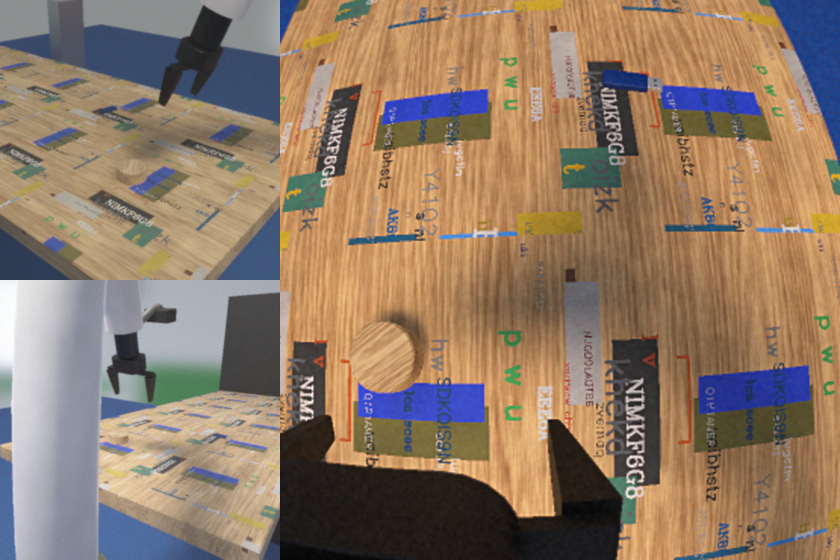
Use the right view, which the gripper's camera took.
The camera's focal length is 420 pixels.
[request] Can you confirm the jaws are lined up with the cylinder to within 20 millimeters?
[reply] no
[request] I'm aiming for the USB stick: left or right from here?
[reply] right
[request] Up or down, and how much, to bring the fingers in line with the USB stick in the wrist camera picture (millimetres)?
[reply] up: 194
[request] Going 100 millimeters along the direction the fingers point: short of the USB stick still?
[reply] yes
